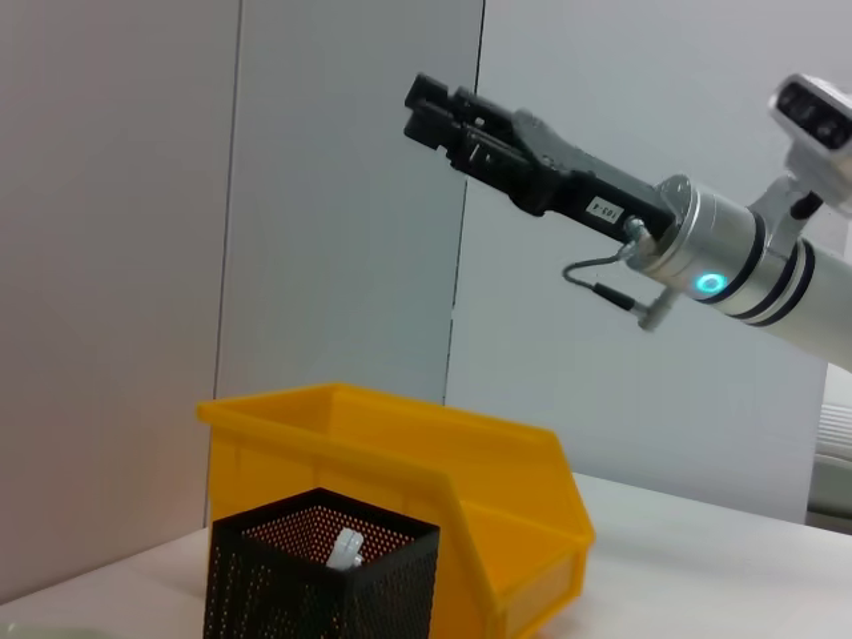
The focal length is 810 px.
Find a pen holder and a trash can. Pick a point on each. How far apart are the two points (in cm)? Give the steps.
Pen holder: at (321, 574), depth ≈ 31.1 cm
Trash can: at (386, 583), depth ≈ 32.9 cm
Difference across the image ≈ 2.6 cm
Depth difference = 32.9 − 31.1 = 1.8 cm
Straight-line distance = √(difference across the image² + depth difference²) = √(2.6² + 1.8²) = 3.2 cm
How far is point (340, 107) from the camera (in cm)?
72.3
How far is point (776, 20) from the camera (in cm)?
82.2
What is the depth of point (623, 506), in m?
0.80
